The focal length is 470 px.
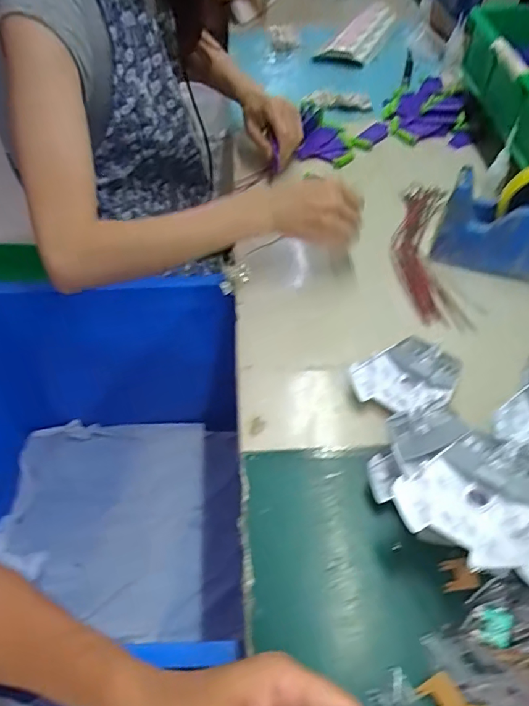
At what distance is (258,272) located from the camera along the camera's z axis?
24.66 inches

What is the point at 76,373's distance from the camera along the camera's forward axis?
2.753ft

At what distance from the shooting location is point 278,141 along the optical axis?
74.4 centimetres

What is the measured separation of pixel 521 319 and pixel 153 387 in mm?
595

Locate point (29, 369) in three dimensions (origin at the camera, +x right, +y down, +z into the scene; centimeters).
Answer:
(-39.7, 3.6, 81.7)

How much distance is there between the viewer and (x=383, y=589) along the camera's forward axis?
36.4 cm

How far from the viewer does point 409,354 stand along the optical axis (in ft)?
1.710

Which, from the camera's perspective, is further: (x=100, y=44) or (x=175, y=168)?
(x=175, y=168)

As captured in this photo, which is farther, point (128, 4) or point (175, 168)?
point (175, 168)

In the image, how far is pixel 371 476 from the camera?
413 mm

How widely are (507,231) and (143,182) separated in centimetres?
49.6

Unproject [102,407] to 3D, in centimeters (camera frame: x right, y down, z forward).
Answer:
(-30.5, 11.1, 89.5)

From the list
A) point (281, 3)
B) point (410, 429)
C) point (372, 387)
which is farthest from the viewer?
point (281, 3)

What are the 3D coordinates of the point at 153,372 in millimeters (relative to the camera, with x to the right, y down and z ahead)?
(-194, 44, 841)

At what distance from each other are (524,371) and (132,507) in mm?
655

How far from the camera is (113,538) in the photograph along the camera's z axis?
0.760 m

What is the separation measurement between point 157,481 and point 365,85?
84.8 cm

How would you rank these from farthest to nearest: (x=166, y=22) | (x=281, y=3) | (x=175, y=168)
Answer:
(x=281, y=3)
(x=175, y=168)
(x=166, y=22)

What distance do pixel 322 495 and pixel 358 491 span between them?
0.034m

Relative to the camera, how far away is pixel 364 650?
0.329 m

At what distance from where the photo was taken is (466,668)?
12.35 inches

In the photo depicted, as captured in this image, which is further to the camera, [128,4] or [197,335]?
[197,335]

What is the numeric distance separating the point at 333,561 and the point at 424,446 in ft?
0.427
